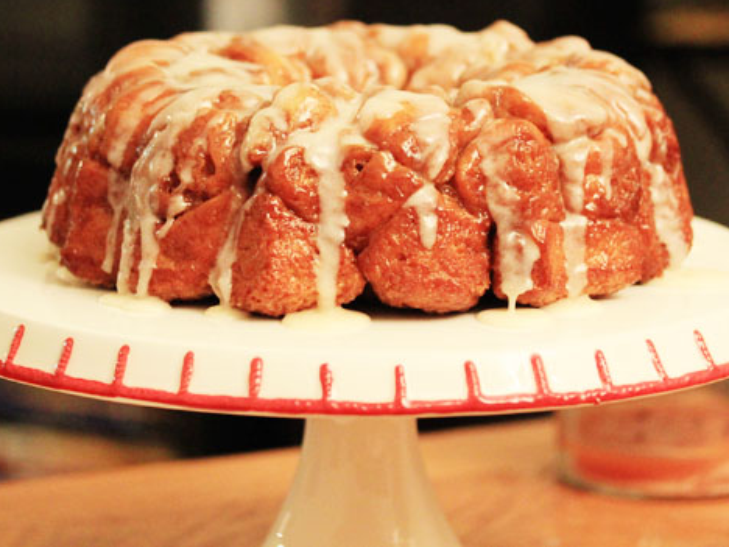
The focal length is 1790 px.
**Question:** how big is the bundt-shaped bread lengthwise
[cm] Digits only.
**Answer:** 24.0

